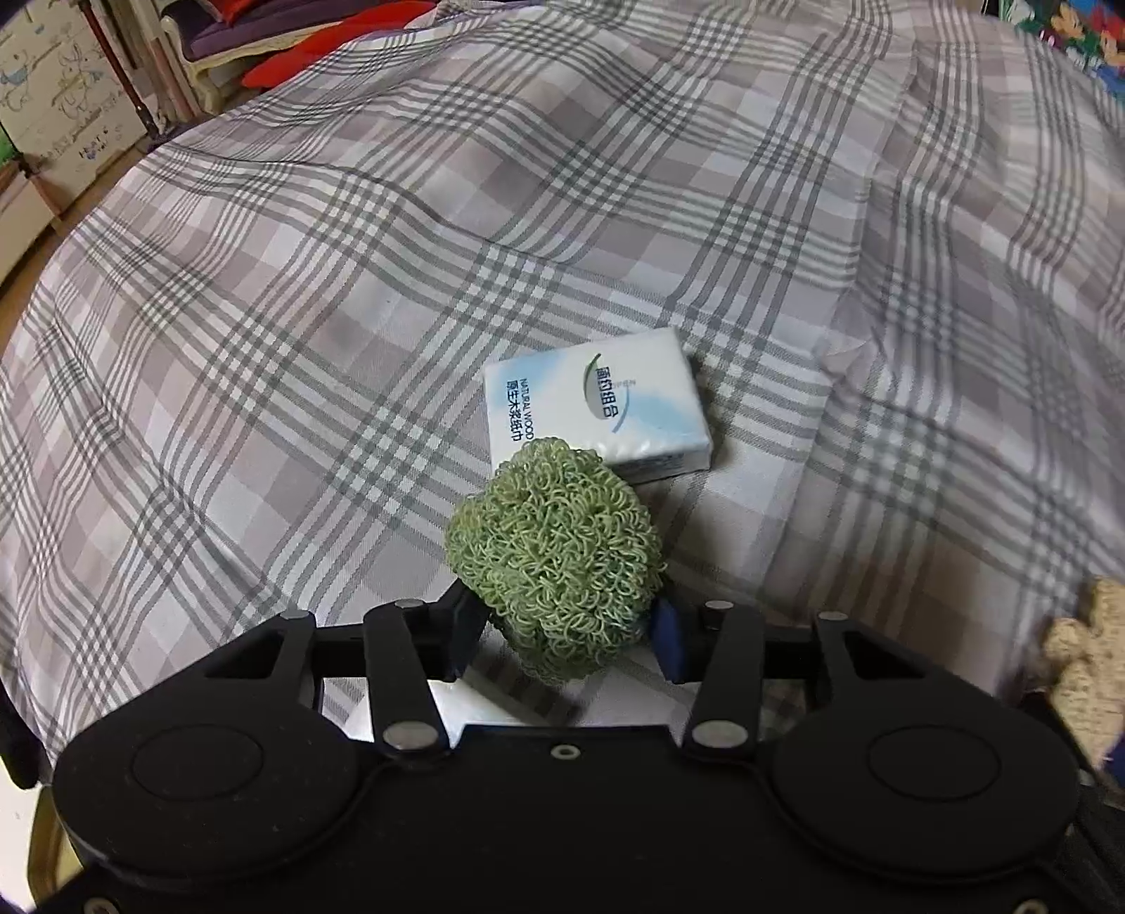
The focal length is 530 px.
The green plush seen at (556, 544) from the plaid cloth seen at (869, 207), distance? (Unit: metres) 0.276
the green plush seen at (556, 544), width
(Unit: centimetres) 4.5
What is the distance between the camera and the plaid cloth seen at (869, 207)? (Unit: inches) 9.7
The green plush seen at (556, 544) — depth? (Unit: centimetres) 12.4
